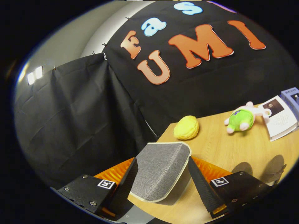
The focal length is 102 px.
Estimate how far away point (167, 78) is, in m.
0.803
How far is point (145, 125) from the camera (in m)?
1.163
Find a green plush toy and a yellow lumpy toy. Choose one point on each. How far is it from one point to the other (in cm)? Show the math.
Green plush toy: pixel (242, 119), depth ~ 33.2 cm
Yellow lumpy toy: pixel (186, 127), depth ~ 55.6 cm
Gap in the image plane ~ 20.5 cm
Depth gap = 55.6 - 33.2 = 22.4 cm
Total distance = sqrt(gap in the image plane**2 + depth gap**2) = sqrt(20.5**2 + 22.4**2) = 30.4 cm
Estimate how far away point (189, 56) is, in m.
0.589
